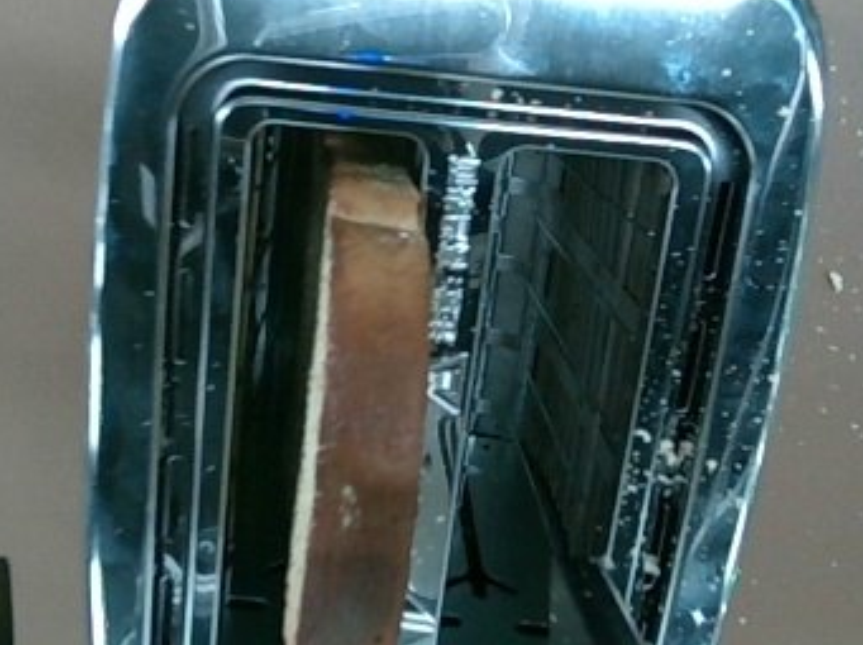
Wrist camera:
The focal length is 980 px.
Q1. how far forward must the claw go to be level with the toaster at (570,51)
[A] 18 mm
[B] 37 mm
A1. [B] 37 mm

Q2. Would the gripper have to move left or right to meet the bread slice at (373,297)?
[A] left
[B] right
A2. [B] right

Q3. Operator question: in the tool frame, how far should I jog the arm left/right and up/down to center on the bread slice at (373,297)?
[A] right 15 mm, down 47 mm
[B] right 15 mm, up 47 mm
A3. [B] right 15 mm, up 47 mm

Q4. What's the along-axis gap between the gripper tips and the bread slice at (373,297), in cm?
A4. 1.3 cm.

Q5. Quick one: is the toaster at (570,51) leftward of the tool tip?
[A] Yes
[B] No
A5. [B] No

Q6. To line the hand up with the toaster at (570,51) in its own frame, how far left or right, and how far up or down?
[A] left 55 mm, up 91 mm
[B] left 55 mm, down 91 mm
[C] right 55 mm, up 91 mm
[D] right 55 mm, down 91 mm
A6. [C] right 55 mm, up 91 mm

